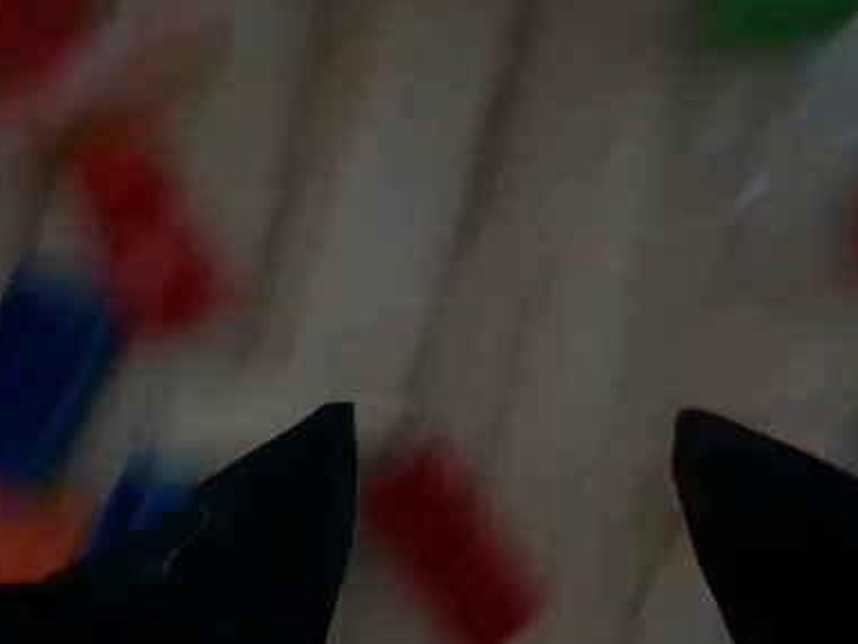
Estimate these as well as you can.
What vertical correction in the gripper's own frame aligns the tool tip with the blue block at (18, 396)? Down 5.1 cm
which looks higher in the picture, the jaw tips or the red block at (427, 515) The jaw tips
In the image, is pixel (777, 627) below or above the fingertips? Below
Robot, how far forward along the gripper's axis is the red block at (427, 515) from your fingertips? 11.5 cm
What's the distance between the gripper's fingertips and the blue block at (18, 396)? 19.0 cm
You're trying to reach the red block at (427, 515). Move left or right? Left
